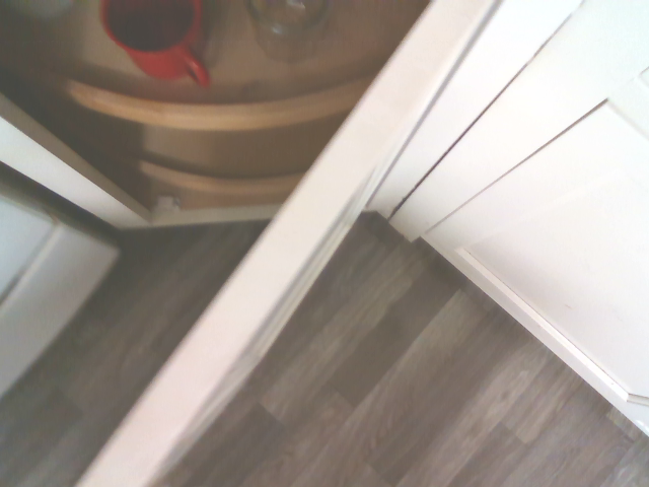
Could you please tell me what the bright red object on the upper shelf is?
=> A mug
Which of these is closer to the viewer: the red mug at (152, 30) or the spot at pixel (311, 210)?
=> spot at pixel (311, 210)
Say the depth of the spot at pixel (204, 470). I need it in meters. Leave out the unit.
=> 1.032
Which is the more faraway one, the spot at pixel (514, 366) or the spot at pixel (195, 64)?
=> spot at pixel (514, 366)
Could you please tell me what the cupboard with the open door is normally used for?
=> It is normally used for storing household items on its shelves.
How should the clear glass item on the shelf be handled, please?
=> Gently, as it may break.
